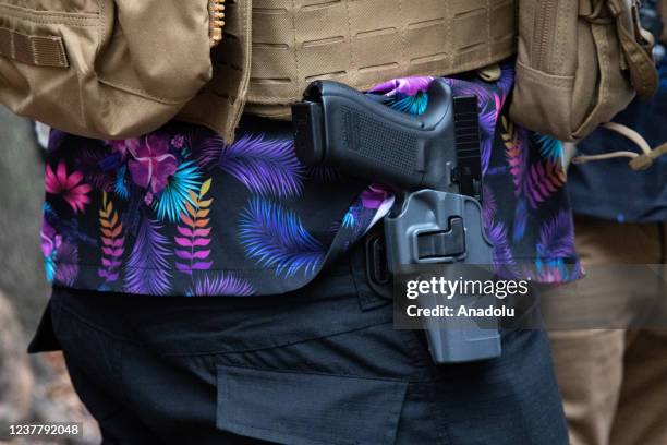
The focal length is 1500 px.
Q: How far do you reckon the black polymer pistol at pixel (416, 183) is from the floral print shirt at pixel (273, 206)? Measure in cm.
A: Measured in 3D, the distance from the black polymer pistol at pixel (416, 183) to the floral print shirt at pixel (273, 206) is 11.1 cm.
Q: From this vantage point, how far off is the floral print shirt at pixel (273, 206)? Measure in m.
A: The camera is separated from the floral print shirt at pixel (273, 206) by 1.146 m.
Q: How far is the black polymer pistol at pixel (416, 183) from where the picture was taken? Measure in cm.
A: The depth of the black polymer pistol at pixel (416, 183) is 114.9 cm.
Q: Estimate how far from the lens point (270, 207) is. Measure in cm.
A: Seen from the camera, point (270, 207) lies at a depth of 114.6 cm.
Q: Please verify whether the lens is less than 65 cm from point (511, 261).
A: no
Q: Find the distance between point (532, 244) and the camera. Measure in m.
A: The estimated depth of point (532, 244) from the camera is 1.274 m.
